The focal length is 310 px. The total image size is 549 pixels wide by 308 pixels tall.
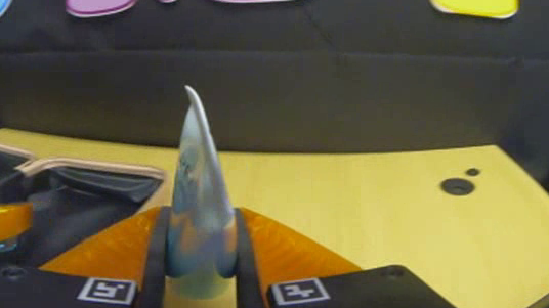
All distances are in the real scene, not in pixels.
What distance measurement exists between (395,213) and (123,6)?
0.482 metres

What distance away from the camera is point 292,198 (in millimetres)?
410

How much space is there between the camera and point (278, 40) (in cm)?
38.9

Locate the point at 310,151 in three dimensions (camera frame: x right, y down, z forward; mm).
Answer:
(62, -2, 520)

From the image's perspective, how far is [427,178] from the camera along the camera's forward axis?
1.412 ft

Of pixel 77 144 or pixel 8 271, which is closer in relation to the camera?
pixel 8 271

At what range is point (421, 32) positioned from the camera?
14.99 inches

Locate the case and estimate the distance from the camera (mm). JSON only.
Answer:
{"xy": [75, 183], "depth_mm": 364}

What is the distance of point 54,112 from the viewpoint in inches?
18.25

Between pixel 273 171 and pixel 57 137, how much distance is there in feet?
1.456

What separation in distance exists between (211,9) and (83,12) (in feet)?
0.647

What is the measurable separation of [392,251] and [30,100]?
64.8 cm

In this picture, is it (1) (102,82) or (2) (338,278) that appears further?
(1) (102,82)

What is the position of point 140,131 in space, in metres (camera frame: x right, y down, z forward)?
(-0.226, -0.040, 0.495)

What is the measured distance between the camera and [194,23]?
14.52 inches

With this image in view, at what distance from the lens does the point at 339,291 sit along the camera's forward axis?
7.7 cm

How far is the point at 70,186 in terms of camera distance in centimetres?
36.7

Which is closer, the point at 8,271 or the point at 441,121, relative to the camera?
the point at 8,271
